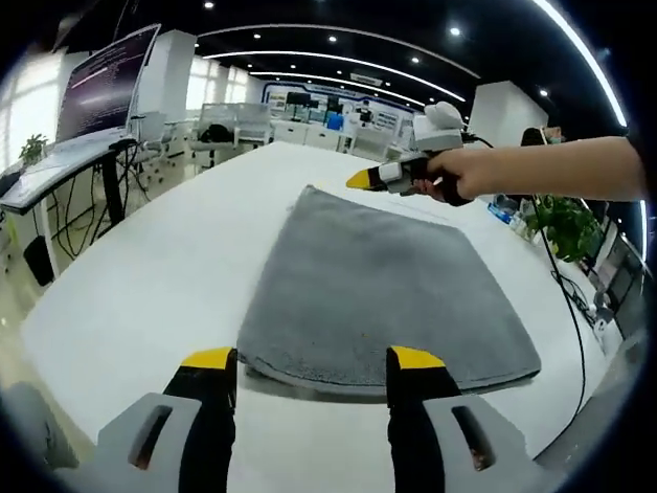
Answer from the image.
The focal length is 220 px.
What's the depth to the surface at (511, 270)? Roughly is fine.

about 39 centimeters

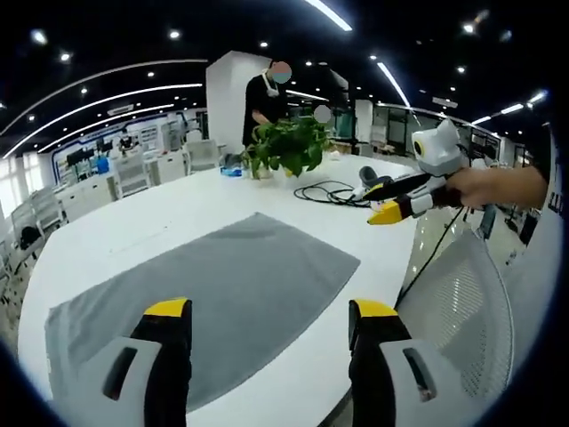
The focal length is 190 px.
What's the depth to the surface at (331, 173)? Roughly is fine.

about 100 centimeters

